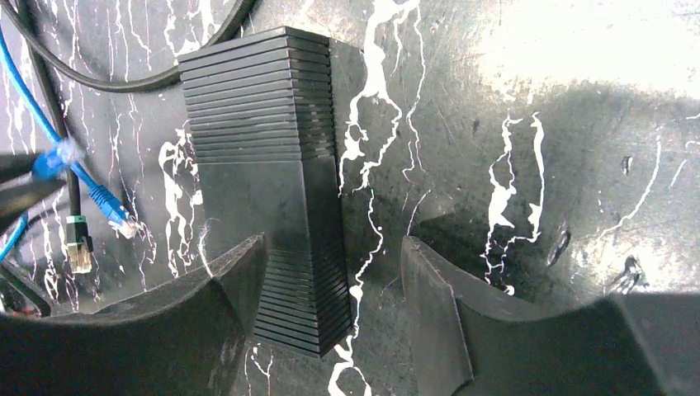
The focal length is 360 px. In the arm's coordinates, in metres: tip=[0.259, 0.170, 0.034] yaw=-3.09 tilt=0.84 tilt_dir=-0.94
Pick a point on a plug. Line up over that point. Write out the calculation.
Plug: pixel (78, 243)
Where the gripper would land: (356, 231)
Offset right in the image ≈ -0.231 m
Offset up in the image ≈ -0.039 m
Image right, in the arm's axes = (cos(yaw), sin(yaw)) = (cos(-3.09), sin(-3.09)) = (-0.999, -0.052)
Image up, in the arm's axes = (-sin(yaw), cos(yaw)) = (0.052, -0.999)
Move = offset right · image right + offset up · image up = -0.231 · (-0.999, -0.052) + (-0.039) · (0.052, -0.999) = (0.229, 0.051) m
Goal = tip + move = (0.259, 0.170) + (0.229, 0.051) = (0.488, 0.221) m
Distance to move = √(0.229² + 0.051²) = 0.235 m
Already lined up (within 0.02 m)? 0.235 ≥ 0.02, so no
